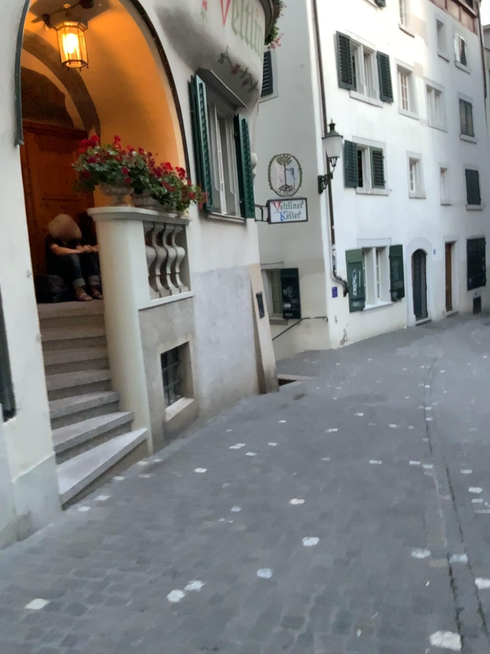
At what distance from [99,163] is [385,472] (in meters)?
3.52

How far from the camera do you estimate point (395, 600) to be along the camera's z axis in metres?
2.50

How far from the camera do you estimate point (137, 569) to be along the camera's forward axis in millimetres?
2795

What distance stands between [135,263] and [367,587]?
328 centimetres

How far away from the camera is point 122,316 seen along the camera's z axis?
4.87 metres

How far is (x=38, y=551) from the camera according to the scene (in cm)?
301

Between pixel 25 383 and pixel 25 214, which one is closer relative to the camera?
pixel 25 383

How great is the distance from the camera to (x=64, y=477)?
12.9 feet

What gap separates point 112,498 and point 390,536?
1939mm

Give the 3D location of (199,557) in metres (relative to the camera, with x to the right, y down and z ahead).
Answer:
(-0.24, 1.28, 2.94)

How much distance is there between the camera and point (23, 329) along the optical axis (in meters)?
3.36

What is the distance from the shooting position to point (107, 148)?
4.76 m

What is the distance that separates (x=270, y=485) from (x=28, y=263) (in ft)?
7.74

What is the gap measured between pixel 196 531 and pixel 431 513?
1.53 meters

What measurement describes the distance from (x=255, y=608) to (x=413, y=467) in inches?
97.7

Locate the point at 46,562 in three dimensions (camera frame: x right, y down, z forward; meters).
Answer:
(-1.05, 1.28, 2.89)

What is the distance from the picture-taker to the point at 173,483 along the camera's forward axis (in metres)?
4.20

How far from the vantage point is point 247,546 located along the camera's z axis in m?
3.08

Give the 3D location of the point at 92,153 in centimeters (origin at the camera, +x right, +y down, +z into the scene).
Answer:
(-132, -144, 472)
